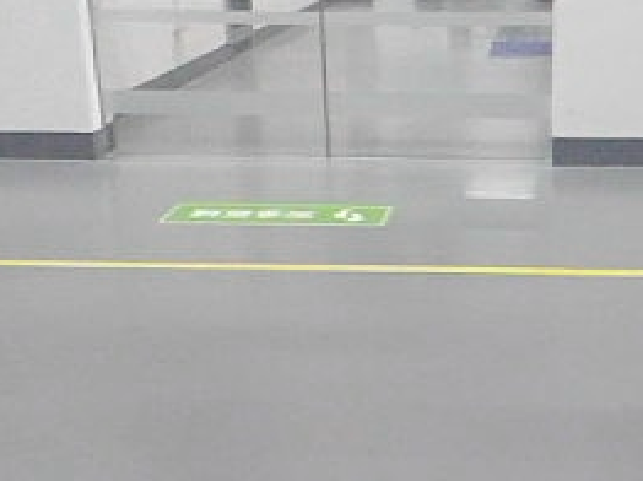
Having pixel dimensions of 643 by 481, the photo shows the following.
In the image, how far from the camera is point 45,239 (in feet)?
13.124

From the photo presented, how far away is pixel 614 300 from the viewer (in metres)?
3.121

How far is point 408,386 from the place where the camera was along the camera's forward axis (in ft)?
8.653

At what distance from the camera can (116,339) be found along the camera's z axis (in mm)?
3038

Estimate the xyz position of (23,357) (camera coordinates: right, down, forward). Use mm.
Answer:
(-697, 280, 2961)

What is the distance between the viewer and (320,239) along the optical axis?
12.568ft

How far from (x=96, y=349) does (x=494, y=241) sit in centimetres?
132.5

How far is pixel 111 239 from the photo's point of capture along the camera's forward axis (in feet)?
12.981

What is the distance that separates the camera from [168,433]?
8.111ft

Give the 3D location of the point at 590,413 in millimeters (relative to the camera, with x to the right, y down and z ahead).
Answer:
(555, 357, 2439)

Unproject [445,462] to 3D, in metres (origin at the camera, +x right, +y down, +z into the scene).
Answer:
(0.234, 0.422, 2.259)

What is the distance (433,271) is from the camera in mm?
3466

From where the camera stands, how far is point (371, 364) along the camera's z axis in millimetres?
2778
